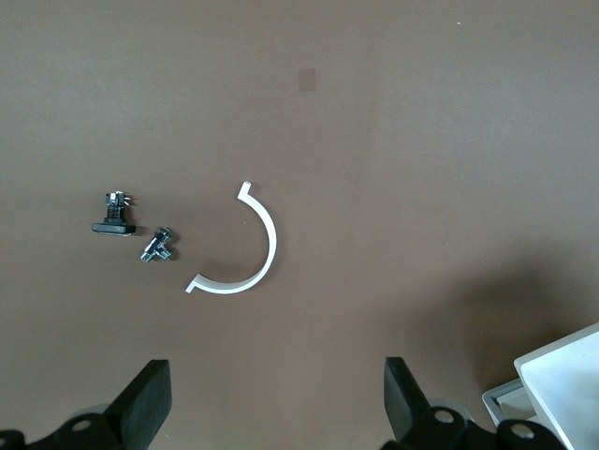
- Does aligning the hand with the white curved plastic clip involve moving right? Answer yes or no.
- no
- Please tell me the depth of the white curved plastic clip as seen from the camera. (in cm) Round it. Reply in plain English.
- 57 cm from the camera.
